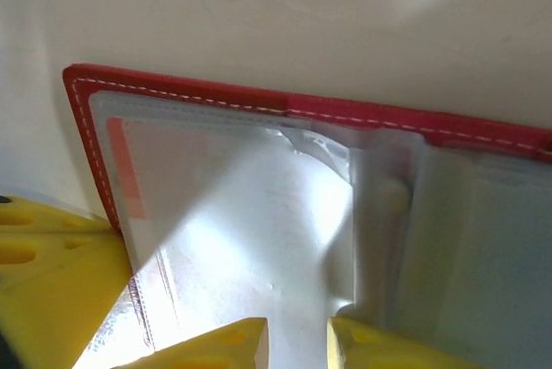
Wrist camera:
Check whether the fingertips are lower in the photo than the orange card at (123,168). Yes.
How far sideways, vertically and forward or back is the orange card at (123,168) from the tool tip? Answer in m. Left: 0.04 meters, up: 0.04 meters, forward: 0.02 meters.
